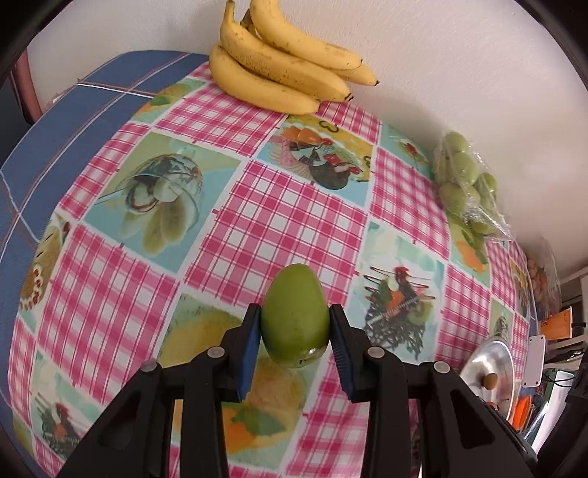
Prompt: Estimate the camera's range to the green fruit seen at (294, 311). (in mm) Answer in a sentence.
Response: In this image, the depth of the green fruit seen at (294, 311) is roughly 106 millimeters.

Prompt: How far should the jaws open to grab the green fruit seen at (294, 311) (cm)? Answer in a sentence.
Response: Side to side, the width of the green fruit seen at (294, 311) is about 3.4 centimeters.

